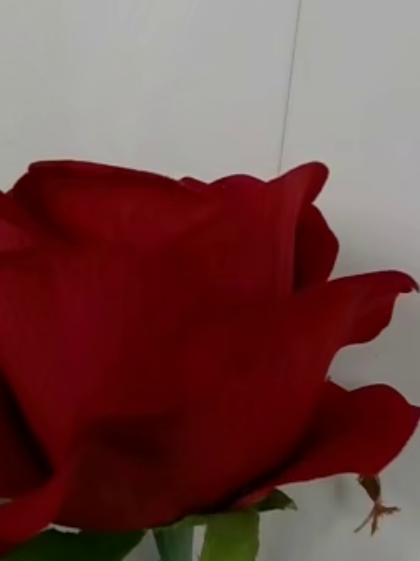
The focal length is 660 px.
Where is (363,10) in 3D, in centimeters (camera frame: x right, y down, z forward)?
(3.4, -5.9, 15.3)

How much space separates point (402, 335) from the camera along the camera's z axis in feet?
0.469

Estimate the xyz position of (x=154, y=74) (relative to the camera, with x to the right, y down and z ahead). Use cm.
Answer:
(-1.3, -4.9, 16.4)

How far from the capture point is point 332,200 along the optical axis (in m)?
0.150

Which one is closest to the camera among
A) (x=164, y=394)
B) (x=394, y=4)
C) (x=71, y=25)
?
(x=164, y=394)

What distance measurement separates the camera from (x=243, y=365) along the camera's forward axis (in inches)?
3.36

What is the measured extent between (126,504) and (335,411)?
4.2 centimetres

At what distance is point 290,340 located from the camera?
8.7 cm

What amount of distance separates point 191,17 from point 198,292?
0.101m

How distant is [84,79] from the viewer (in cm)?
16.9

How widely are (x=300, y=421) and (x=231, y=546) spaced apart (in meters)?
0.021

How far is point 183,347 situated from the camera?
0.084m

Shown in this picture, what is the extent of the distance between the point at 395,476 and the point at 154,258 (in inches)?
3.39

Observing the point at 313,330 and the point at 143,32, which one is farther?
the point at 143,32

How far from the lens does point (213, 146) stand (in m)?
0.158

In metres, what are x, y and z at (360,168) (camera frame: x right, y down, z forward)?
(0.033, -0.024, 0.149)

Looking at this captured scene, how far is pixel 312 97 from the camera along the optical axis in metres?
0.154

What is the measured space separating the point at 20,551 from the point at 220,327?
0.046 m

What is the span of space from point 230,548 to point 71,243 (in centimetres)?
5.0

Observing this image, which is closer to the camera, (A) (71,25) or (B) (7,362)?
(B) (7,362)

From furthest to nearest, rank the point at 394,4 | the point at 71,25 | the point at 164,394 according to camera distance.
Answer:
the point at 71,25, the point at 394,4, the point at 164,394

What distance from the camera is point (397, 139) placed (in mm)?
148

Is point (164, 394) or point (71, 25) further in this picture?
point (71, 25)
